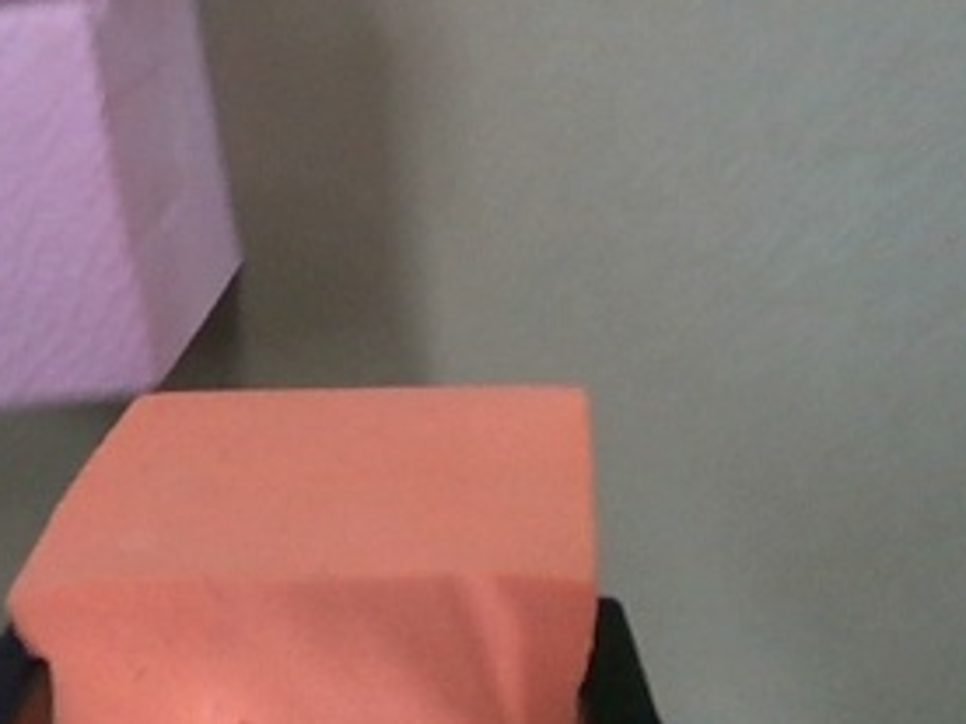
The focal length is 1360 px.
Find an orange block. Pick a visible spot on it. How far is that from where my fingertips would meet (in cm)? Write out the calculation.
Where the fingertips would meet: at (324, 705), depth ≈ 16.4 cm
Orange block: at (309, 599), depth ≈ 13.4 cm
Forward = object depth - fingertip depth = 13.4 - 16.4 = -3.0 cm
Right of the fingertips ≈ 0.0 cm
Down from the fingertips ≈ -2.2 cm
Total distance = sqrt(forward^2 + right^2 + down^2) = sqrt((-3.0)^2 + 0.0^2 + (-2.2)^2) = 3.7 cm
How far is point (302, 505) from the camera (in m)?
0.148
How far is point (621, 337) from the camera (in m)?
0.263
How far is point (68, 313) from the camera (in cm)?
20.1
